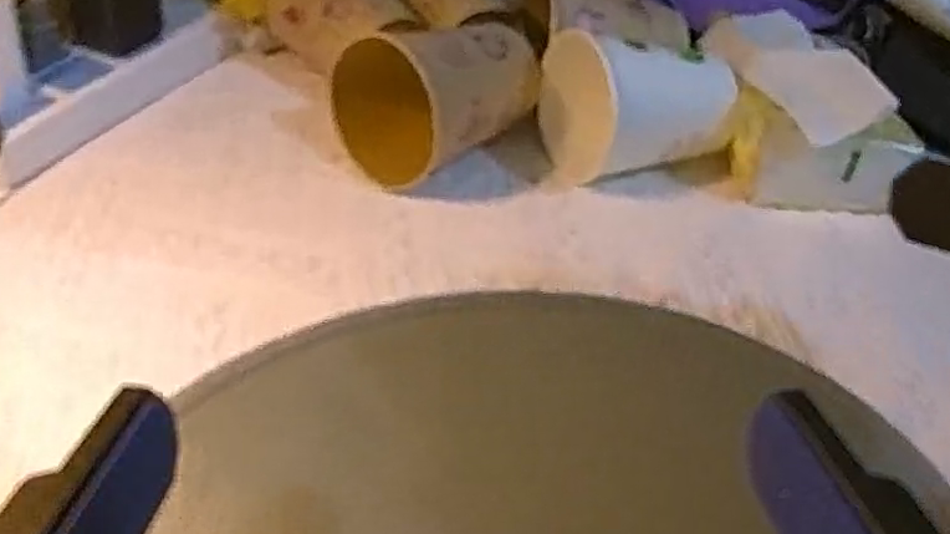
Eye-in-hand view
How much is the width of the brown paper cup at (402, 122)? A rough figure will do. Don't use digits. sixty millimetres
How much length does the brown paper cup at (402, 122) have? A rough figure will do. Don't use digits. one hundred one millimetres
